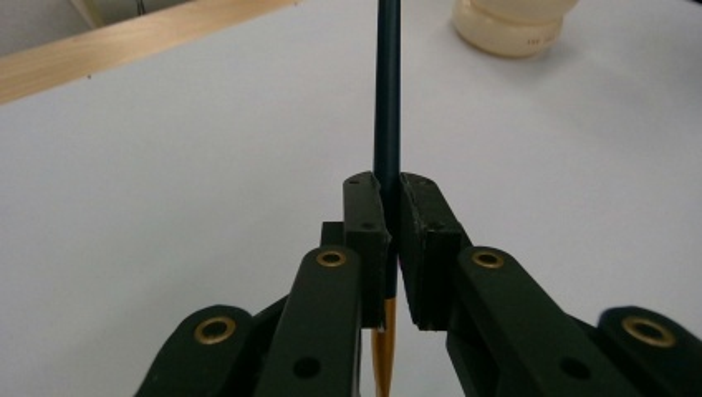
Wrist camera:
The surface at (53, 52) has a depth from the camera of 32.4 cm.
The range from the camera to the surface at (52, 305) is 17.8 cm.
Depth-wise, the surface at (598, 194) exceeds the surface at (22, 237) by 5.0 cm.
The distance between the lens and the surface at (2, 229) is 20.0 cm.
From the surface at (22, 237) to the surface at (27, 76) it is 18.6 cm.
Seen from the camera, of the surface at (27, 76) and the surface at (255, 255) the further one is the surface at (27, 76).
